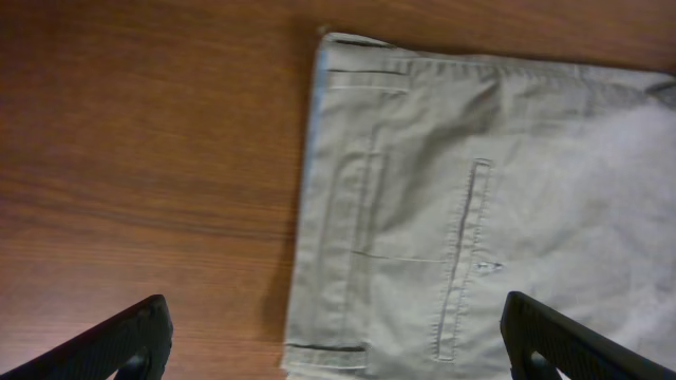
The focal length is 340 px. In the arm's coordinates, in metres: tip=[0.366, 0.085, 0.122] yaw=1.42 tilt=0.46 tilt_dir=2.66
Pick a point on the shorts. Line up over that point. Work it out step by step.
Shorts: pixel (489, 177)
Going straight down, the gripper lands at: (305, 237)
Gap right in the picture: about 0.131 m
Gap up in the picture: about 0.042 m
Picture right, in the arm's axes = (cos(yaw), sin(yaw)) = (cos(1.42), sin(1.42)) = (0.150, 0.989)
Picture up, in the arm's axes = (-sin(yaw), cos(yaw)) = (-0.989, 0.150)
Move = gap right * picture right + gap up * picture up = 0.131 * (0.150, 0.989) + 0.042 * (-0.989, 0.150) = (-0.022, 0.136) m
Target = tip + move = (0.366, 0.085) + (-0.022, 0.136) = (0.344, 0.221) m
Length of the move = sqrt((-0.022)^2 + 0.136^2) = 0.138 m
Lined up before moving (within 0.02 m)? 0.138 >= 0.02, so no
